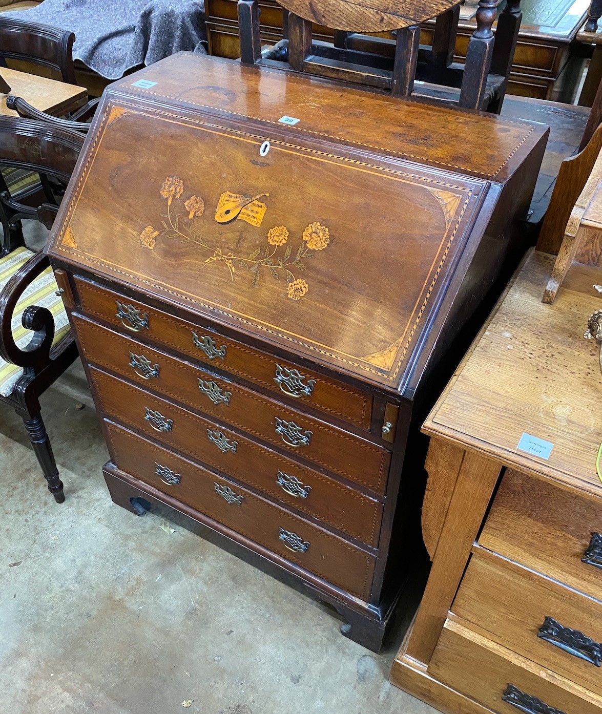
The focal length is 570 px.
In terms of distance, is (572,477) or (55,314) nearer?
(572,477)

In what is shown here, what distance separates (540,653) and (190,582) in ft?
3.42

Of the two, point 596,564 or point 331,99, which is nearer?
point 596,564

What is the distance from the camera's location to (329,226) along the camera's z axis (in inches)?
44.7

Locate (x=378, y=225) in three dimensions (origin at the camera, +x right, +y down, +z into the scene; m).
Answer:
(0.15, -0.25, 1.10)

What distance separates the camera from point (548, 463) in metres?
0.89

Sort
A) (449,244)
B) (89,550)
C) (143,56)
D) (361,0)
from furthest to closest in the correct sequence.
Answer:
(143,56), (89,550), (361,0), (449,244)

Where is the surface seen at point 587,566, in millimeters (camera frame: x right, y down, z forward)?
(515, 377, 1032)

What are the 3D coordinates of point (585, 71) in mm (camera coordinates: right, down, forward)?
(2342, -2348, 4730)

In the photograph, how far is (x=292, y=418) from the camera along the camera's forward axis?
1.27 m

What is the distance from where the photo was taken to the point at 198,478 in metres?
1.67

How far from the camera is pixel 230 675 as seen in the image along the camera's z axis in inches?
63.1

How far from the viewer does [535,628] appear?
117cm

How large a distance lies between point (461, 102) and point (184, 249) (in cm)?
72

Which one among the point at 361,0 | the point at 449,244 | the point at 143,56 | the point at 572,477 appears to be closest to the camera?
the point at 572,477

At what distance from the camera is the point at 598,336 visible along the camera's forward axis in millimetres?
1056

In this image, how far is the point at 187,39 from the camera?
12.4 feet

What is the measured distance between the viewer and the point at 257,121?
127cm

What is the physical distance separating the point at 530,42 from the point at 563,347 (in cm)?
218

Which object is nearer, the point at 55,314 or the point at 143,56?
the point at 55,314

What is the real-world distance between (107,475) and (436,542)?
1.18 m

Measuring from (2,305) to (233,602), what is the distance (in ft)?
3.64

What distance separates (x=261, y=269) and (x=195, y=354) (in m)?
0.29
